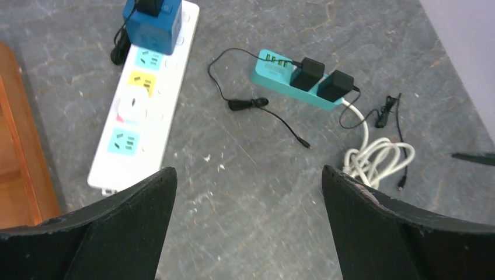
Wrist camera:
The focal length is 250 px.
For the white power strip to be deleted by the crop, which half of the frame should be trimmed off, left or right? left
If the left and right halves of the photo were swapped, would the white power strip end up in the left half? no
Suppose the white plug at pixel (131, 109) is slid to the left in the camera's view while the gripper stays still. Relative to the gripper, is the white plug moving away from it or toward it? away from it
